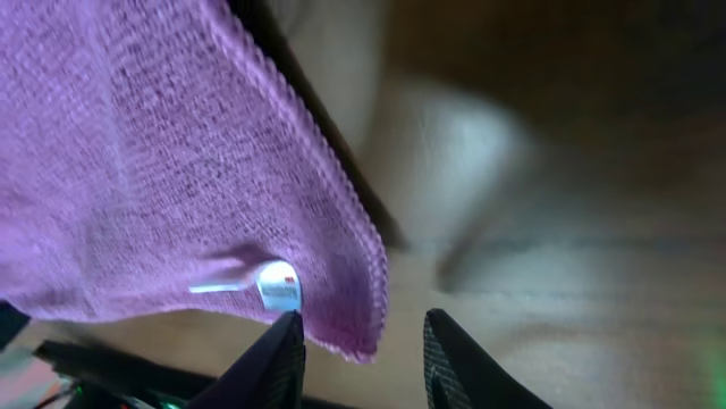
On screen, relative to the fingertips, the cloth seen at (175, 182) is higher.
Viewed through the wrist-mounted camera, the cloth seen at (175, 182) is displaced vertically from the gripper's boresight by 35 mm up.
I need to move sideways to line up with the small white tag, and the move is 26 mm to the left.
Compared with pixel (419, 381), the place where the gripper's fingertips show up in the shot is higher.
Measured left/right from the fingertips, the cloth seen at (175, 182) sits 50 mm to the left.
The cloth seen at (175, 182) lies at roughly 100 mm from the camera.
